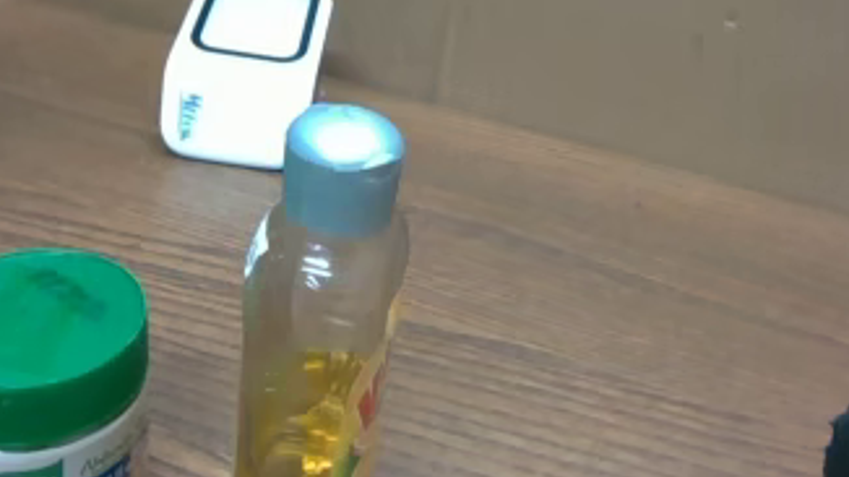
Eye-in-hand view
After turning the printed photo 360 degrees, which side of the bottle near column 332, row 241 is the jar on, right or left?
left
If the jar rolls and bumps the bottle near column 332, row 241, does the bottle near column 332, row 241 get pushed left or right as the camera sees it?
right
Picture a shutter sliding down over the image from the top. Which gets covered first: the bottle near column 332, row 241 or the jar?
the bottle
